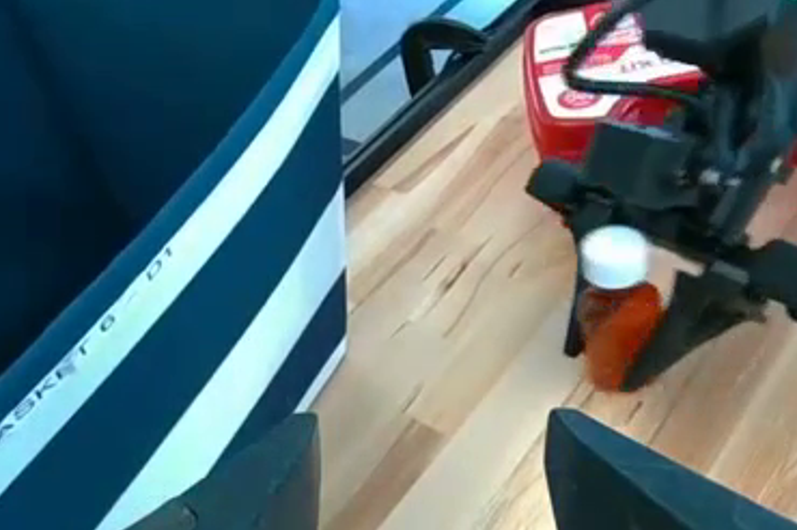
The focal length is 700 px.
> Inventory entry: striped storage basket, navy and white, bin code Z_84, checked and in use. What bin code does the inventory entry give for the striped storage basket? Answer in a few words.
Z_84
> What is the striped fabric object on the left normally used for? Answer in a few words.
Storing or carrying things
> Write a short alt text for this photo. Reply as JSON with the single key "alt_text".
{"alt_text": "A black robot gripper holds a small orange bottle with a white cap above a wooden surface, beside a navy and white striped basket."}
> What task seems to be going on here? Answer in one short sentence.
A robot arm seems to be picking up or moving a small bottle.
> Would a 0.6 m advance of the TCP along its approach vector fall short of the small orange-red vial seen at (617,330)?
No.
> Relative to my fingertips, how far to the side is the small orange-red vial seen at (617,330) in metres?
Right: 0.127 m.
